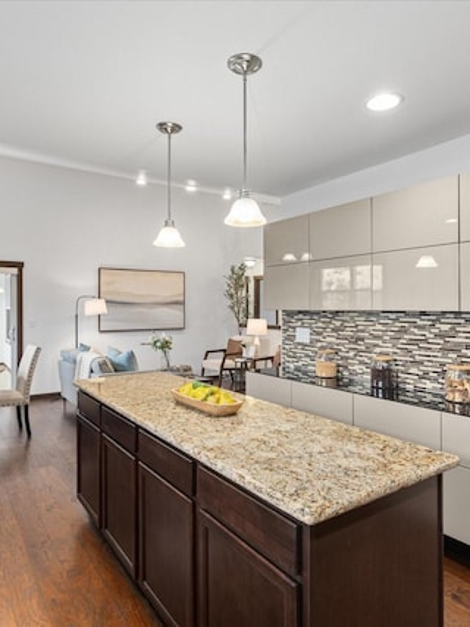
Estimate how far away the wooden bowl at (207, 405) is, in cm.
218.3
